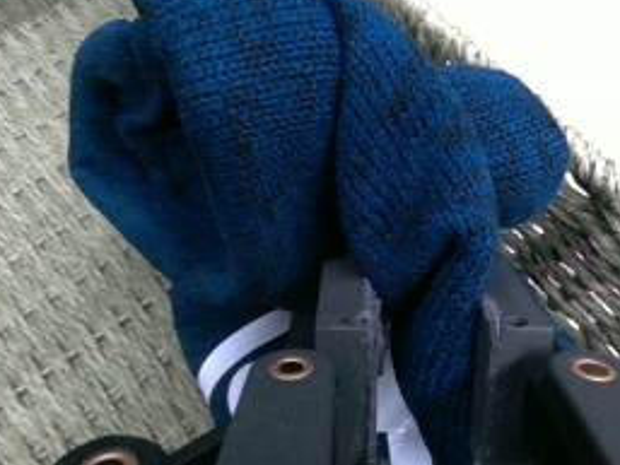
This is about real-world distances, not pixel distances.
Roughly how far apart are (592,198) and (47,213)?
0.686 ft

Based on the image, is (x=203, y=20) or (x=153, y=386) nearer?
(x=203, y=20)

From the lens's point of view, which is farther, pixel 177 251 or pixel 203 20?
pixel 177 251

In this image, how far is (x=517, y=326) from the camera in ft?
0.25

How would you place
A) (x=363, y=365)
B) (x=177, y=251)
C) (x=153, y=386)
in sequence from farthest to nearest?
(x=153, y=386) > (x=177, y=251) > (x=363, y=365)

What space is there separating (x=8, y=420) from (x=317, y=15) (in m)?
0.19

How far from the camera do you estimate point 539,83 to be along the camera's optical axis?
0.25 meters

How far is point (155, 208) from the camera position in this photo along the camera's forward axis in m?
0.13

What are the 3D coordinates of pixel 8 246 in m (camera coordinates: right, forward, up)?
(-0.121, 0.225, -0.006)

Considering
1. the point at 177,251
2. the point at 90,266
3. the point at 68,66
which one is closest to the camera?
the point at 177,251

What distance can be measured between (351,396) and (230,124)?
0.149 ft

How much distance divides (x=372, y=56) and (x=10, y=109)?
0.23m

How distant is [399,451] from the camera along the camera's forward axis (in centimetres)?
8.8

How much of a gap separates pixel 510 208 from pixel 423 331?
2.8 centimetres

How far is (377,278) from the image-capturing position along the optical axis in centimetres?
8.7

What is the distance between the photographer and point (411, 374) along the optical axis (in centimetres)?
8.6

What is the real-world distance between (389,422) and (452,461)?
0.041ft

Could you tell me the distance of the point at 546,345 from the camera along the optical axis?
7.3 centimetres

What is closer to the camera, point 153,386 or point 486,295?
point 486,295

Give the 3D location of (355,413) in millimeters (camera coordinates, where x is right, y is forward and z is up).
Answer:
(7, 78, -28)

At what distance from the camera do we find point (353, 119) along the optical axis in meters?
0.08

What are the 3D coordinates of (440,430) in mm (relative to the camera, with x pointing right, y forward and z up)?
(22, 85, -33)

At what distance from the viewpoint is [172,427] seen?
0.19m
